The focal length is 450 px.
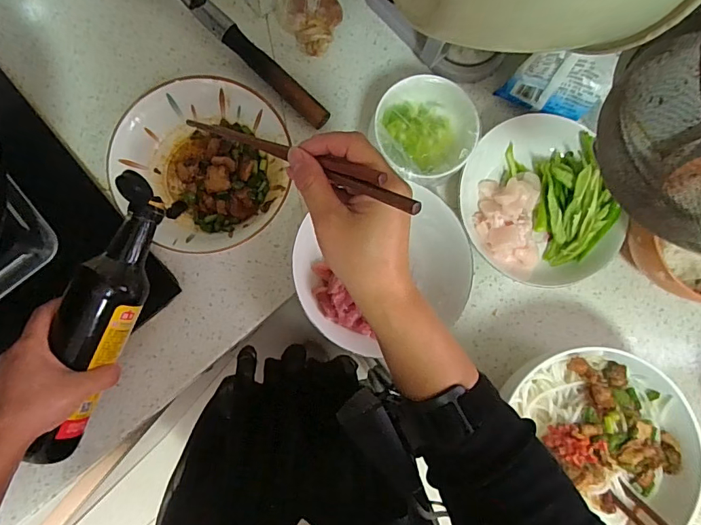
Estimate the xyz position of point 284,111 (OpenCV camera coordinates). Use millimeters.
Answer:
(-74, -169, 493)

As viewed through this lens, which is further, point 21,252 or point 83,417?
point 21,252

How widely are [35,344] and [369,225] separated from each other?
0.973ft

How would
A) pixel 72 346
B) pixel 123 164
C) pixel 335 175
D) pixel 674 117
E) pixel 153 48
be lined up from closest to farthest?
pixel 674 117 → pixel 335 175 → pixel 72 346 → pixel 123 164 → pixel 153 48

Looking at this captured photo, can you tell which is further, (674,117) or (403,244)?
(403,244)

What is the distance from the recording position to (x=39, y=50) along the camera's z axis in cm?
47.1

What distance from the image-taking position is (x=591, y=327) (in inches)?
19.98

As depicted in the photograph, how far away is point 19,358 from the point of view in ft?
1.117

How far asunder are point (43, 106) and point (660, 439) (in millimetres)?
717

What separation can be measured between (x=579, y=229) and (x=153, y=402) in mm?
476

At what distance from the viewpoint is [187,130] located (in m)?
0.462

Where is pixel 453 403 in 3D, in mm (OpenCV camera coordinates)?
(64, 89, 284)

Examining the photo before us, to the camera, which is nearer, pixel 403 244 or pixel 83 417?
pixel 403 244

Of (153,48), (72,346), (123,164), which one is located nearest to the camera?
(72,346)

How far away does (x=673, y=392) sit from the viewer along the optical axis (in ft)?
1.431

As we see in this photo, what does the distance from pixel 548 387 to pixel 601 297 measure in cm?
13.5

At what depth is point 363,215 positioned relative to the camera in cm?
26.6

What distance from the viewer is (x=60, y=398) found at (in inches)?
13.46

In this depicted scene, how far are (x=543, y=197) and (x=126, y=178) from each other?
413 millimetres

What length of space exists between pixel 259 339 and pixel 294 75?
666 millimetres

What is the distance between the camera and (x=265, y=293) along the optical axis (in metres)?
0.470

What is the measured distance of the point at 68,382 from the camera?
0.350 metres

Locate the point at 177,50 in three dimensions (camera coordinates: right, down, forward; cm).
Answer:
(-19.4, -23.8, 48.8)
